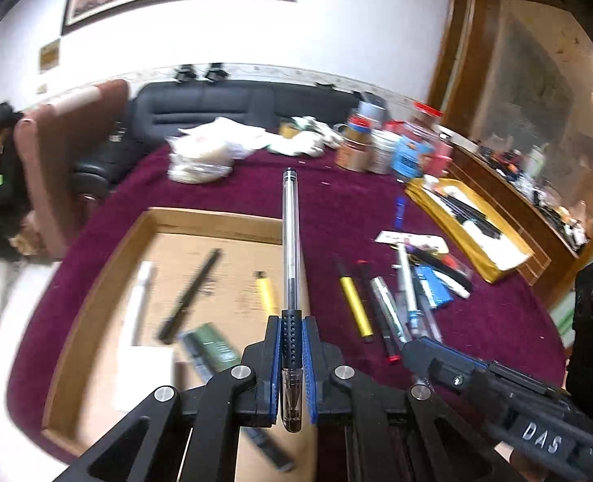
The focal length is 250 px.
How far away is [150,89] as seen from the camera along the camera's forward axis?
4.042ft

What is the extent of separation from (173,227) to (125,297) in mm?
126

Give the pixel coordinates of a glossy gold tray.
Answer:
(446,217)

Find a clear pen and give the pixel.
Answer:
(291, 238)

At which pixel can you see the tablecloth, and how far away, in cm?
[334, 206], 45.9 cm

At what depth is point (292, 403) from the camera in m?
0.100

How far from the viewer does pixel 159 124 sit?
1301 millimetres

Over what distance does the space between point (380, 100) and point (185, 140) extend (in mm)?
1649

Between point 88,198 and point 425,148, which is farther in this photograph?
point 88,198

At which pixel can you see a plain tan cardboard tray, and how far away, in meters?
(211, 222), 0.318 meters

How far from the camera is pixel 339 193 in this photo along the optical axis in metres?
0.502

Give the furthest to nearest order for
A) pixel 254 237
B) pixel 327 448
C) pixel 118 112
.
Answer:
pixel 118 112, pixel 254 237, pixel 327 448

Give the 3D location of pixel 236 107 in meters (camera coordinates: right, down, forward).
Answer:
(-0.371, -0.850, 1.377)

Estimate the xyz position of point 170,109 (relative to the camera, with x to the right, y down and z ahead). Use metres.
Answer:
(-0.797, -0.860, 1.289)

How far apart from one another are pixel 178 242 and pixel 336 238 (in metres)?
0.233

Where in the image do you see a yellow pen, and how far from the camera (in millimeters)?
(356,306), 275 millimeters

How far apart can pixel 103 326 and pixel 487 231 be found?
74.6 cm

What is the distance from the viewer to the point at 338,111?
1.529 metres

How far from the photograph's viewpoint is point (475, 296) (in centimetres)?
33.8

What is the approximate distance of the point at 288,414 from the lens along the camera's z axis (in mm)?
98

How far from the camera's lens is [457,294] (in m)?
0.333

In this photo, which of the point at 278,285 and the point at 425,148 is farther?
the point at 425,148
